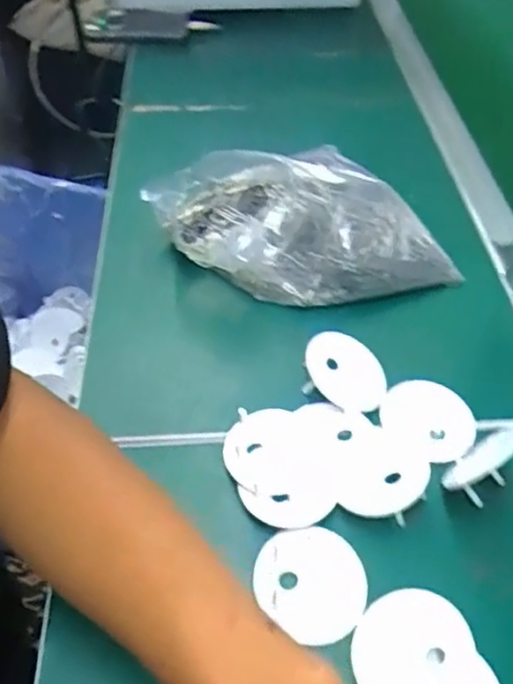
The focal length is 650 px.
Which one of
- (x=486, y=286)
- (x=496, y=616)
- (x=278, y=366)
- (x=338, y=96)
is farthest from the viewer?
(x=338, y=96)

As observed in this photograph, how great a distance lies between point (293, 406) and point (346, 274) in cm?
11.9

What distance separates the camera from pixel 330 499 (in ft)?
1.36

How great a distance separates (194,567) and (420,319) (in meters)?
0.29

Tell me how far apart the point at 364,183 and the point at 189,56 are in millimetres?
445

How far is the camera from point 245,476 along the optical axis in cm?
42.9

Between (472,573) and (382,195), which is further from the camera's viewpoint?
(382,195)

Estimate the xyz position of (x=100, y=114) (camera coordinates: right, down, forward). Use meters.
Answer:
(-0.272, -0.396, 1.111)

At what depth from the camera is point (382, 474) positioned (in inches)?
16.55

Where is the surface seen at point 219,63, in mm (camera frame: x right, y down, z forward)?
(-49, -375, 849)

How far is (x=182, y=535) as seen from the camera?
1.052 ft

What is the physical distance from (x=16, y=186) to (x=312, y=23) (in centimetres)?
45.0

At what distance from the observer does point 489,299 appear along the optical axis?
1.751 ft

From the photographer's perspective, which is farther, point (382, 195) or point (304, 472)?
point (382, 195)

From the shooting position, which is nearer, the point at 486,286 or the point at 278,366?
the point at 278,366

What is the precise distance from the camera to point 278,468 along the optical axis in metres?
0.43

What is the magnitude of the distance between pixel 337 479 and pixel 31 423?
0.625 ft

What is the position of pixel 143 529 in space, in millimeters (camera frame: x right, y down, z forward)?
(-53, 87, 316)

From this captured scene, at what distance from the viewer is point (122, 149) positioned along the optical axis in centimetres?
67.5

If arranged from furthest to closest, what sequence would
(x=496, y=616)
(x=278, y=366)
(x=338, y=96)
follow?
(x=338, y=96), (x=278, y=366), (x=496, y=616)

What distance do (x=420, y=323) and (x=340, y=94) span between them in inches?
14.74

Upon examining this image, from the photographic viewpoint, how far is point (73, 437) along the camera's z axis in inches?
13.61

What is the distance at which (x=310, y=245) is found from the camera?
52.7 centimetres
